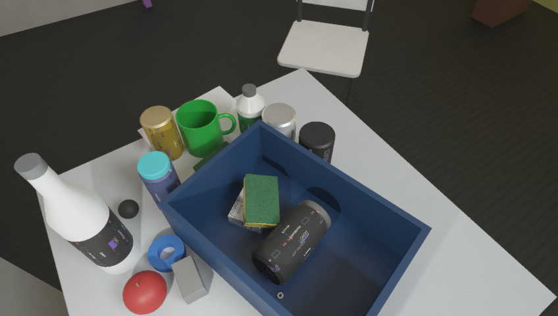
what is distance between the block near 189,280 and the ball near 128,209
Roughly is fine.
approx. 8 inches
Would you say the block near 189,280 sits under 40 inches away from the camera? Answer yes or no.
yes
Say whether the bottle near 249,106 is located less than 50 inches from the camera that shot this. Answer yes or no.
yes
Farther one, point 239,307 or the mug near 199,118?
the mug near 199,118
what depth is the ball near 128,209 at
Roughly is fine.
approx. 27 inches
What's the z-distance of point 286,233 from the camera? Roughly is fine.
approx. 23 inches
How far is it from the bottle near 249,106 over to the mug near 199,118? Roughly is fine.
approx. 6 inches
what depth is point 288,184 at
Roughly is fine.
approx. 29 inches
